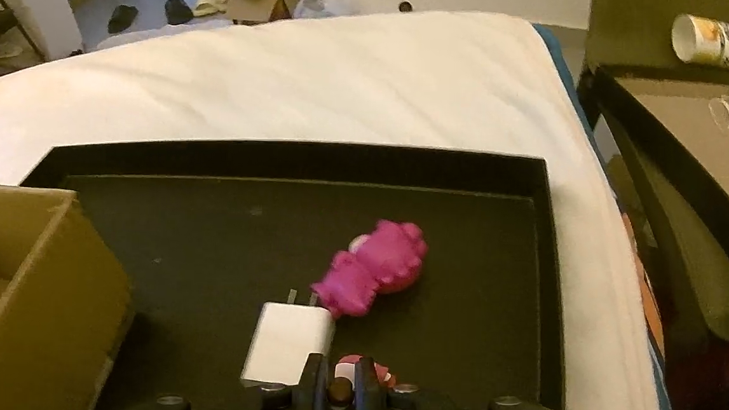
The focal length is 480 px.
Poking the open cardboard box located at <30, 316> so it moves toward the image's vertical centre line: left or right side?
Left

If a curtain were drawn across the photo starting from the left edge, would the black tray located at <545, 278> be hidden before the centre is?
No

